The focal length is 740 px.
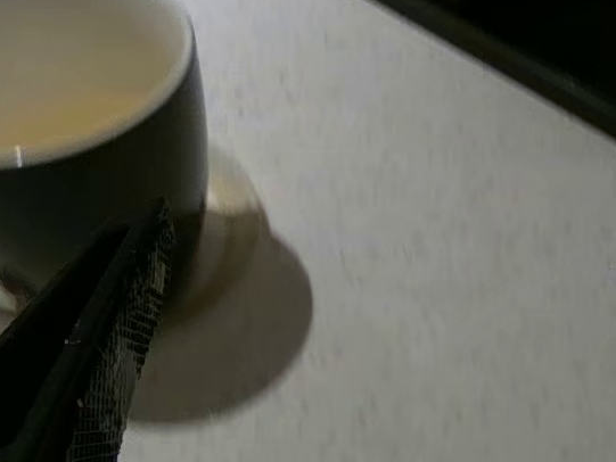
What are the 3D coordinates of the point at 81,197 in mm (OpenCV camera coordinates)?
(-59, -9, 204)

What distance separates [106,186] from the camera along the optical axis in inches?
8.08

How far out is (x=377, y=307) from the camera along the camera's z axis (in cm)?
27.3

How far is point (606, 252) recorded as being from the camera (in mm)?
284

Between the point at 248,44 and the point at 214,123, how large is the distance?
2.41 inches

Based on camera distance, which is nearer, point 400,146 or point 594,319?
point 594,319

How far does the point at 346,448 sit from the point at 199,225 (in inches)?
3.58

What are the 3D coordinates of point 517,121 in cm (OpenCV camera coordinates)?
(9.8, -5.1, 33.7)

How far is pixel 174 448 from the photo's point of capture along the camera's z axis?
238 mm

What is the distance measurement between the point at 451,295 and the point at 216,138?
130 mm

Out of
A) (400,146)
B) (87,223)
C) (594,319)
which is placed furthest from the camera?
(400,146)

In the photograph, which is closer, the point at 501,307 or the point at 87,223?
the point at 87,223

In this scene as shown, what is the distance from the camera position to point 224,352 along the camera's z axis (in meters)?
0.26

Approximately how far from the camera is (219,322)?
270 mm

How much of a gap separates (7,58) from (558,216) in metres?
0.21

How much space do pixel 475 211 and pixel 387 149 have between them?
0.05 metres

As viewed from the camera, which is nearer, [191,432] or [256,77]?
[191,432]

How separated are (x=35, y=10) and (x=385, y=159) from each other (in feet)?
0.49

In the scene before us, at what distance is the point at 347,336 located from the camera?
265 mm

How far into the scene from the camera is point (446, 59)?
370mm

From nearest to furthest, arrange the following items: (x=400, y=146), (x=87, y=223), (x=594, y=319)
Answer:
(x=87, y=223) < (x=594, y=319) < (x=400, y=146)

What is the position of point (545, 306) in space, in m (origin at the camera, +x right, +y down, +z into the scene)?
(0.090, 0.028, 0.269)

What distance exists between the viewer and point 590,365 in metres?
0.25
